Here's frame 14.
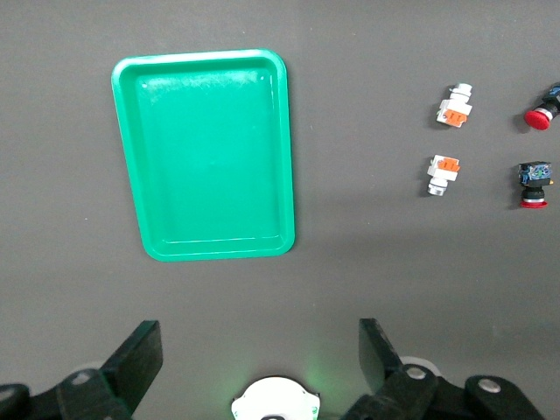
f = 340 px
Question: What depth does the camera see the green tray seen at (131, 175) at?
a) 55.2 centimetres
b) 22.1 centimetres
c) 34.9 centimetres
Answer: a) 55.2 centimetres

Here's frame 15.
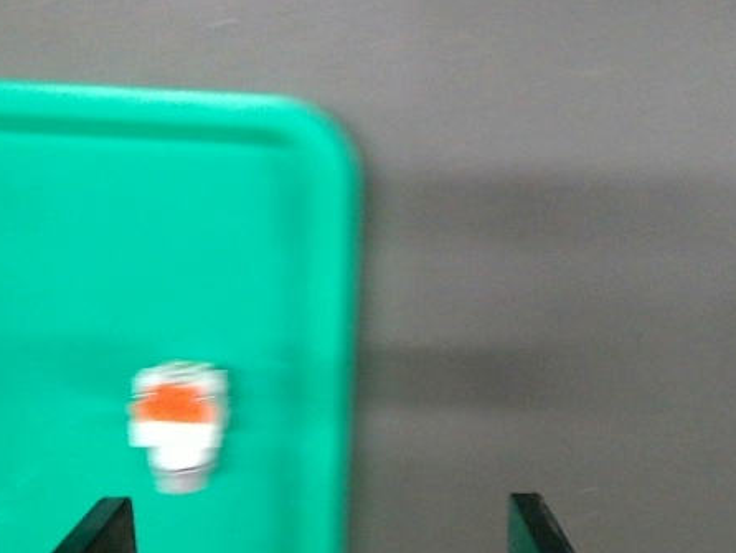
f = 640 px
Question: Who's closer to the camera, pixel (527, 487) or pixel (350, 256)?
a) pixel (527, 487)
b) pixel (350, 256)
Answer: b) pixel (350, 256)

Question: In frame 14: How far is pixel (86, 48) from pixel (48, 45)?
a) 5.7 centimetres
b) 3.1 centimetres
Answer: a) 5.7 centimetres

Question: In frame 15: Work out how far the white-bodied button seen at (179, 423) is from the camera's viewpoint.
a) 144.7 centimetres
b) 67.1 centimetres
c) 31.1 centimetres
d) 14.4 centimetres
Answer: c) 31.1 centimetres

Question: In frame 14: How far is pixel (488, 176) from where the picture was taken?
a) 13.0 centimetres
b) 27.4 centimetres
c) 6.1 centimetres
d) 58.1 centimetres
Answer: d) 58.1 centimetres

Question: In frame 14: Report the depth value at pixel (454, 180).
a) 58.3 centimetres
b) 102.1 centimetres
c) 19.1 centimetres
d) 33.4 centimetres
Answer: a) 58.3 centimetres

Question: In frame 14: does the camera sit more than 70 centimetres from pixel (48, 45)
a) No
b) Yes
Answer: a) No

